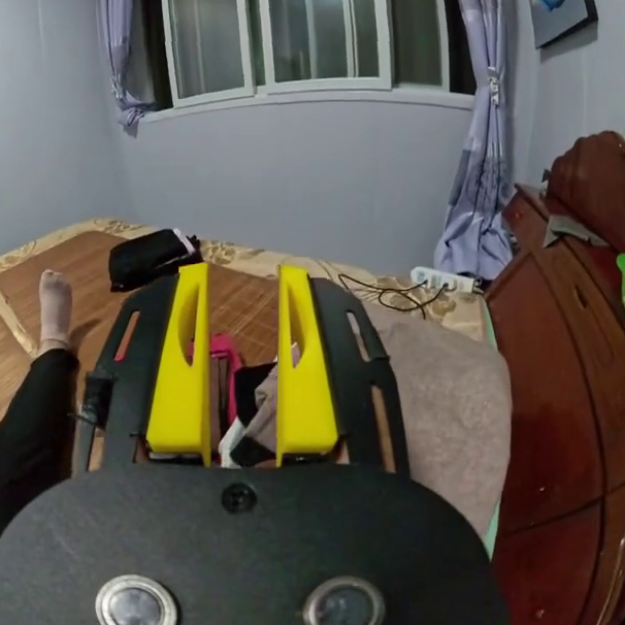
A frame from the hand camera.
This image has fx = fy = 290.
Operator: What distance separates point [5, 278] from point [32, 123]?
a. 1150 mm b. 170 mm c. 321 mm d. 608 mm
Robot: a. 1150 mm
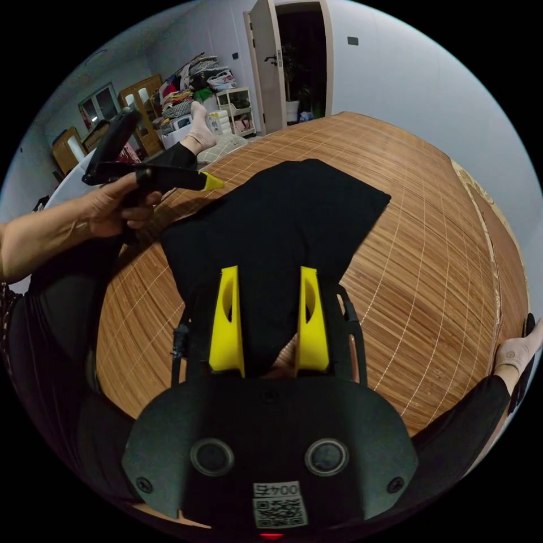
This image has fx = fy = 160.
Operator: What distance separates point [263, 190] from point [225, 197]?
a. 37 mm b. 74 mm
Robot: b. 74 mm
